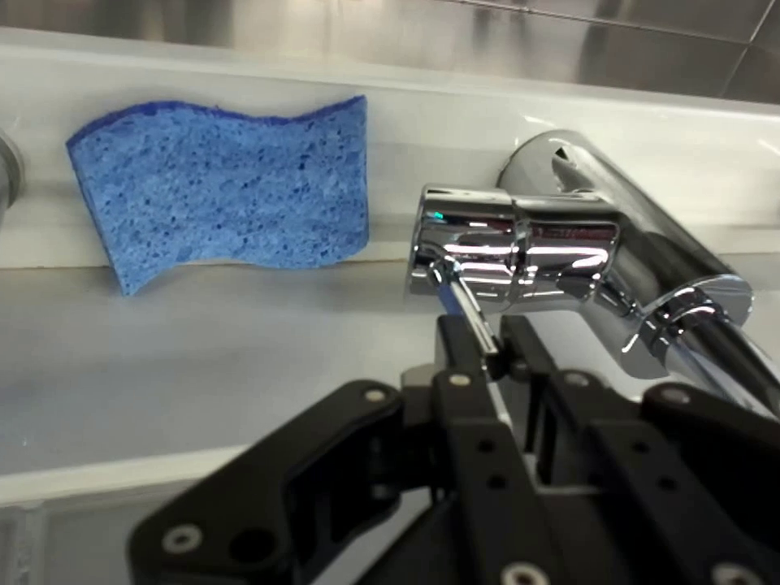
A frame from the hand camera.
<question>How long do you think the blue sponge is in m? Round it. Reply in plain English.</question>
<answer>It measures roughly 0.10 m.</answer>
<question>check: width of the blue sponge < 0.03 m? (Y/N)</question>
<answer>N</answer>
